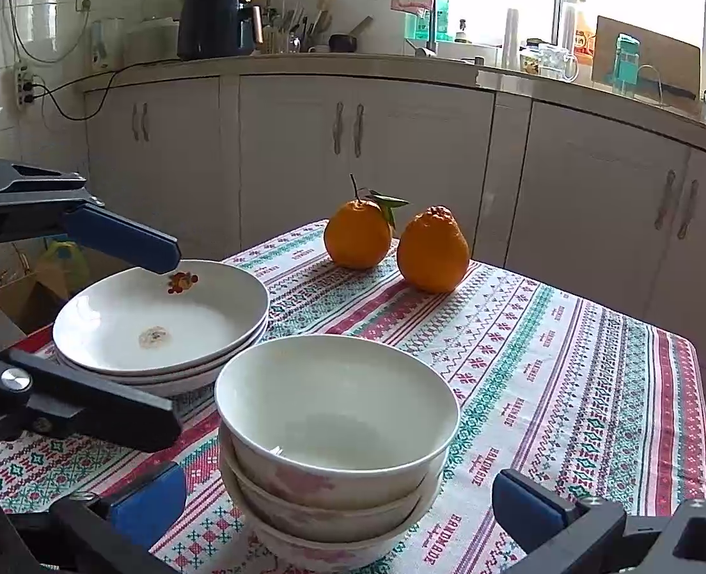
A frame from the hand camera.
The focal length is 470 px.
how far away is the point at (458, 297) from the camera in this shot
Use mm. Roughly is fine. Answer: 521 millimeters.
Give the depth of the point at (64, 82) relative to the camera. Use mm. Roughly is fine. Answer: 1527 millimeters.
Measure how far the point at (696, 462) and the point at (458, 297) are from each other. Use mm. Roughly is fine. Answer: 305 millimeters.
